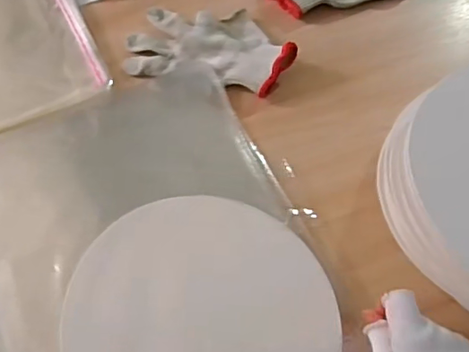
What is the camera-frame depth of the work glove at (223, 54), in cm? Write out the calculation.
Edges: (131, 35), (294, 62)
Actual size parallel to the image plane ≈ 18.9 cm
Size in the image = √((294 − 131)² + (62 − 35)²) = 165 px
Focal length ≈ 510 px
Distance from the camera = focal length × actual size / size in the image = 510 × 18.9 / 165 = 58.4 cm
